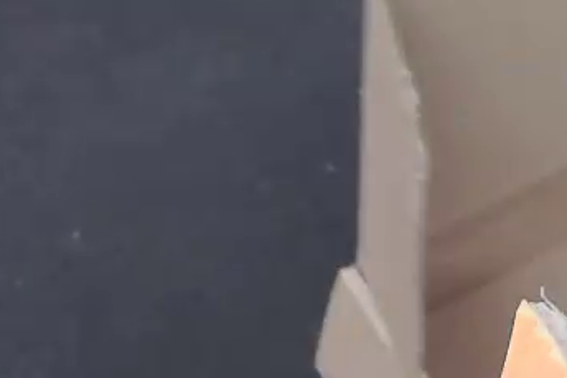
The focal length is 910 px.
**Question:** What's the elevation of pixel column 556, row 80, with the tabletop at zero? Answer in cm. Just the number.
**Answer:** 13.9

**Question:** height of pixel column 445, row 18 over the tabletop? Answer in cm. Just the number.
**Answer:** 18.2

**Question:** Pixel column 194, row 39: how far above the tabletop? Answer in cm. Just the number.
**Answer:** 0.0

